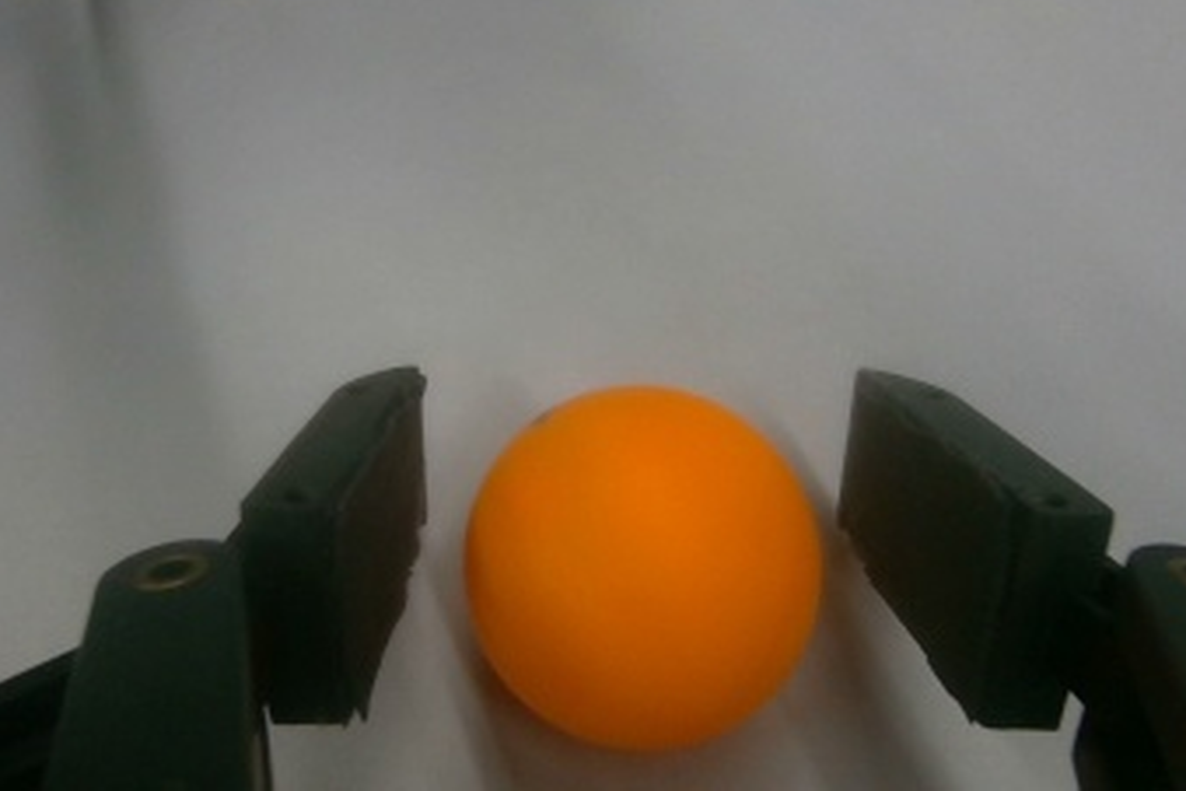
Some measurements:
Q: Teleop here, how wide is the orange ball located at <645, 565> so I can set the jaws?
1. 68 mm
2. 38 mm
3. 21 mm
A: 2.
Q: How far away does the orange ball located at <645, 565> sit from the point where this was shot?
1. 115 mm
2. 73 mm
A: 2.
